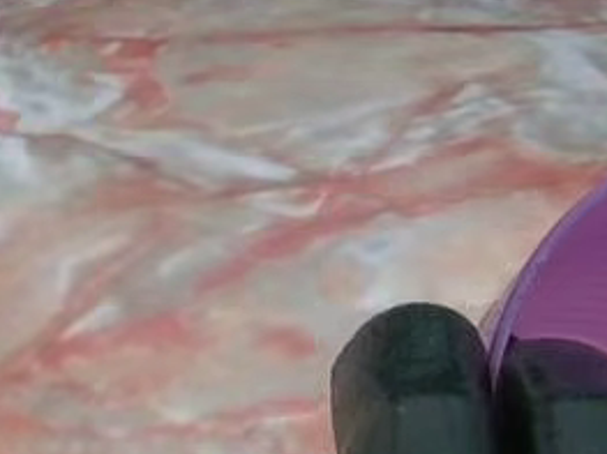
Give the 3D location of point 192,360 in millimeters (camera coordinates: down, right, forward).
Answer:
(53, -43, 369)

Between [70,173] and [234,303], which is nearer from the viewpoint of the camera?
[234,303]

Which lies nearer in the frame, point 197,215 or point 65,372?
point 65,372

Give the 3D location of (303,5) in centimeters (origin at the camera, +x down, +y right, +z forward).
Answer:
(-17.6, 0.1, 75.7)

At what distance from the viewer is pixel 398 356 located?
91 mm

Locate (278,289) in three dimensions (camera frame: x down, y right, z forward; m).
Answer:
(0.028, -0.011, 0.409)

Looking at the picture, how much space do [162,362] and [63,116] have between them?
25.4 centimetres

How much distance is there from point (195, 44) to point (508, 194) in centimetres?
29.6

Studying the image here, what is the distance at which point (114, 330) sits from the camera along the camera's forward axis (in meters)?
0.387

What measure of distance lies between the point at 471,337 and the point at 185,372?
10.86 inches

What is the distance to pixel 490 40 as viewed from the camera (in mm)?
679

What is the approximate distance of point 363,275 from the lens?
0.416m

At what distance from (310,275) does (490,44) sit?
1.059ft

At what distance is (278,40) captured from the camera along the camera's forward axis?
0.687 metres

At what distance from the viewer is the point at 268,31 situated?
70.3cm

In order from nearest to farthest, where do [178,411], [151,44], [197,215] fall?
[178,411], [197,215], [151,44]

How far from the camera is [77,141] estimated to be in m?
0.546

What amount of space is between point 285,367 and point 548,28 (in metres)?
0.437

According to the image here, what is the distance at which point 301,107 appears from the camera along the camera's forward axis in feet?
1.895

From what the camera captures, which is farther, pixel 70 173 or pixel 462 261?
pixel 70 173

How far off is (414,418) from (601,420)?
15mm

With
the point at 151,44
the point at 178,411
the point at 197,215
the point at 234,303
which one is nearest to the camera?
the point at 178,411

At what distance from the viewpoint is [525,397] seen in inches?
3.20
